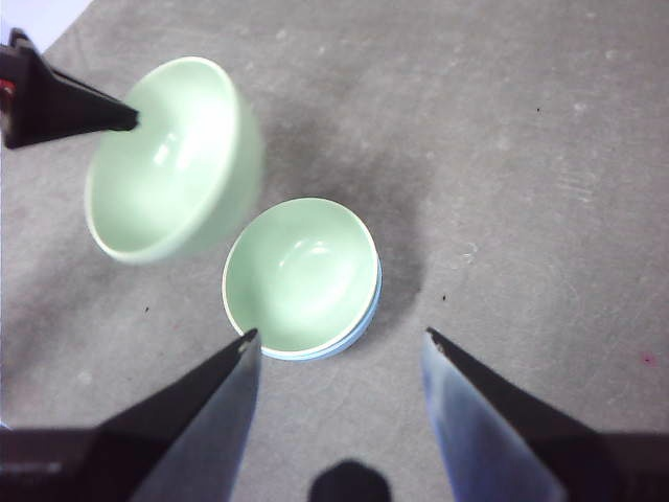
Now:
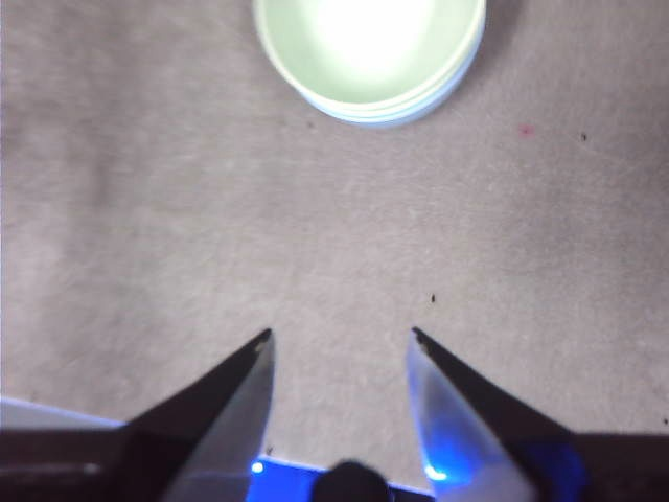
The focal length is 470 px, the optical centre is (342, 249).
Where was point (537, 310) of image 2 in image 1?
out of view
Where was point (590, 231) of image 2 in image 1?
out of view
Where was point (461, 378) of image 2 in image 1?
on the gripper
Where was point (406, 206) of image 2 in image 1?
hidden
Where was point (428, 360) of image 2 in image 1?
on the gripper
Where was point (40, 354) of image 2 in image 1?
hidden
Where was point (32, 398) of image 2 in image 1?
hidden
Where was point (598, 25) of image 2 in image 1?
out of view
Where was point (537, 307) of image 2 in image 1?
out of view
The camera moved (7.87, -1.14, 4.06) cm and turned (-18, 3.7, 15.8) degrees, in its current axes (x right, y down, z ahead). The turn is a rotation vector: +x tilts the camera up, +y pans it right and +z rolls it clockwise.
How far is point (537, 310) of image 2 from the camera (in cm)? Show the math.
Match in image 1: out of view, so can't triangulate
Estimated depth ≈ 31.4 cm
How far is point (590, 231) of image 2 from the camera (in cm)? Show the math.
Match in image 1: out of view, so can't triangulate
Estimated depth ≈ 31.2 cm
